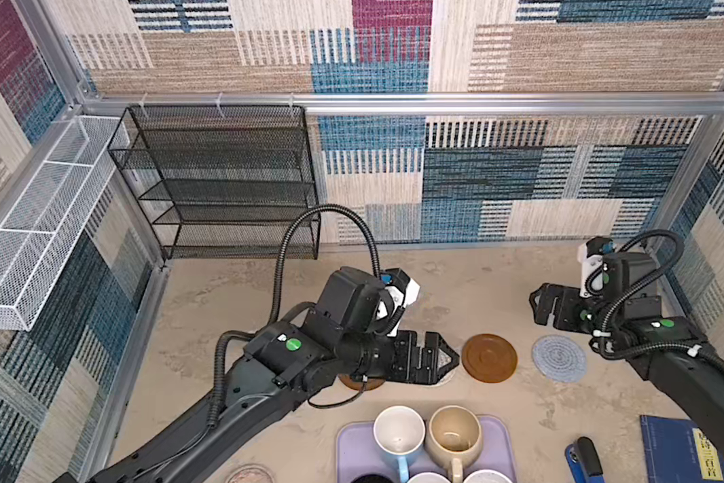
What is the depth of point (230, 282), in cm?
117.4
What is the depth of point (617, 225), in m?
1.23
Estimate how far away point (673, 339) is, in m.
0.59
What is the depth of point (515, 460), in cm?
89.0
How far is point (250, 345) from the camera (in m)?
0.53
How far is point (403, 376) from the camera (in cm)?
63.4
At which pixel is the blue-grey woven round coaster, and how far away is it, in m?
(559, 357), 1.026 m
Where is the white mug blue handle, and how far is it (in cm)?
(397, 431), 88.8 cm
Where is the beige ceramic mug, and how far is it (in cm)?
(454, 437), 91.4 cm
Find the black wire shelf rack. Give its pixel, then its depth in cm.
(236, 185), 113.3 cm
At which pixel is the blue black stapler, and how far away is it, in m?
(589, 475), 0.842 m
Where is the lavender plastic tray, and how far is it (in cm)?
(358, 452), 90.3 cm
